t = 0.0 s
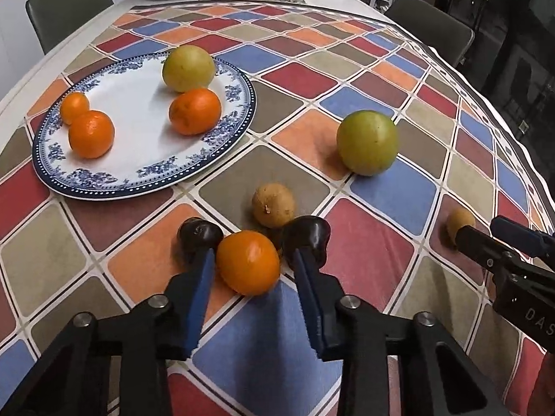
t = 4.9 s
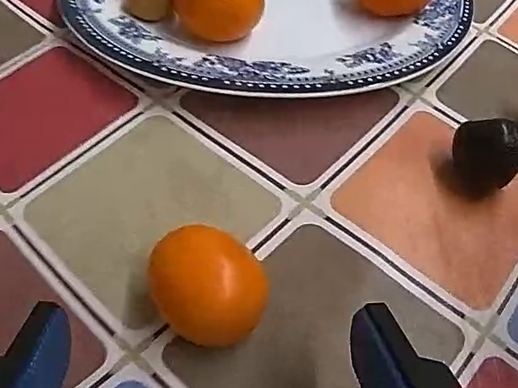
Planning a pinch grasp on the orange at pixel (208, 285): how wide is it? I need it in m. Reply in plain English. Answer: The orange at pixel (208, 285): about 0.035 metres.
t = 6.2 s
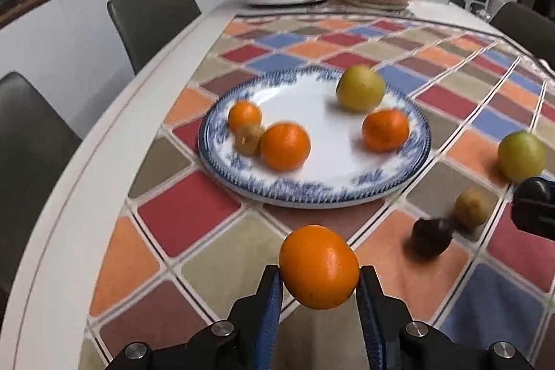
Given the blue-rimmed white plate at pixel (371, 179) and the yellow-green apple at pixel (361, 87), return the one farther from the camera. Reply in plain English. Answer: That's the yellow-green apple.
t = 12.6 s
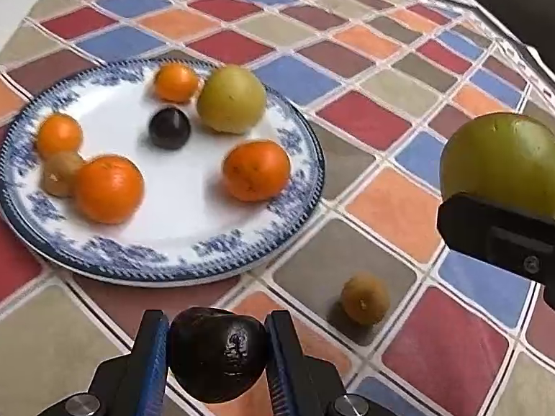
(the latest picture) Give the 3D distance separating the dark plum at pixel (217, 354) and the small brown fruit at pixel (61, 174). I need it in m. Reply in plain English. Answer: Looks like 0.181 metres.
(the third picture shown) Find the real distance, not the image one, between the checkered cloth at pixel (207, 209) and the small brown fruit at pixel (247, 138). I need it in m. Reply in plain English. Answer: It's about 0.067 metres.
